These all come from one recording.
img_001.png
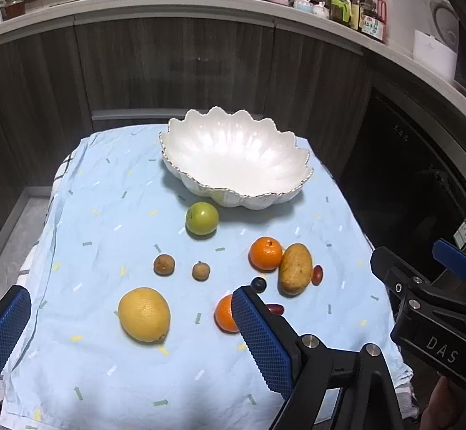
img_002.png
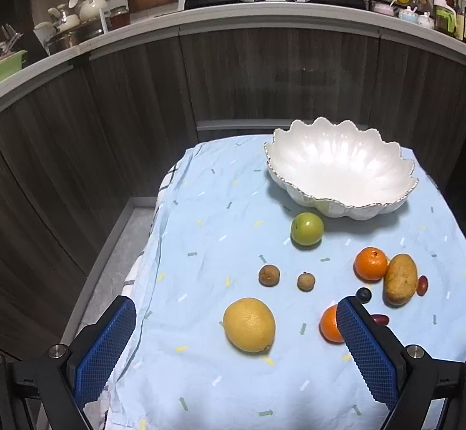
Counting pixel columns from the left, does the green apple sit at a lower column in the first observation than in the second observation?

Yes.

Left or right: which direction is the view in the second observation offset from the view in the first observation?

Left.

